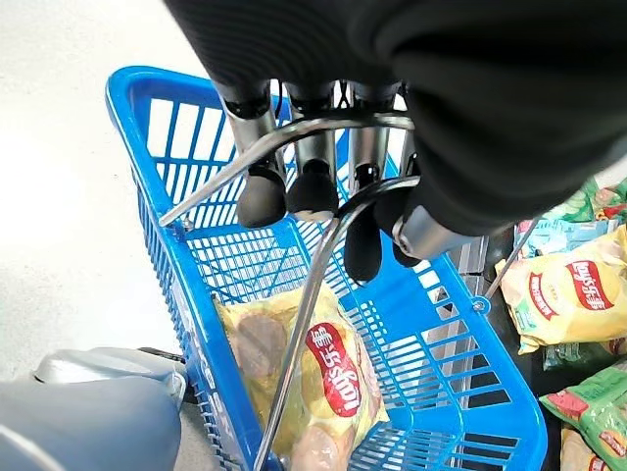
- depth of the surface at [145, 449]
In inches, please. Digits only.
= 9.5
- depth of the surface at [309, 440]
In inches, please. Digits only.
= 9.3
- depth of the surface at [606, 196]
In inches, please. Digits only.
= 28.5
